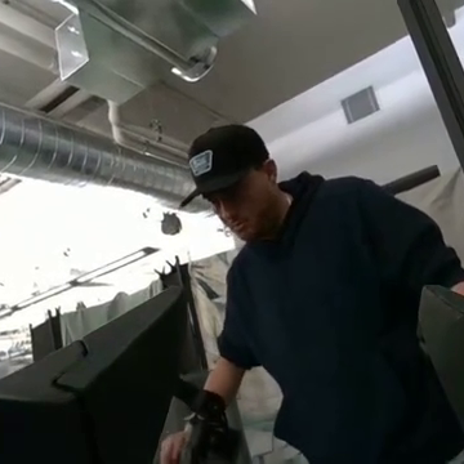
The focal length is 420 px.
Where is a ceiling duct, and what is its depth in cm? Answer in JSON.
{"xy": [124, 38], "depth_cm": 196.0}
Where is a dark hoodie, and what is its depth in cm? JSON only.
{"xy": [328, 282], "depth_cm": 72.8}
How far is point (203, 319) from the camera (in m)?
2.411
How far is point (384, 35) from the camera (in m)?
2.785
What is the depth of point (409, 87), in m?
2.814
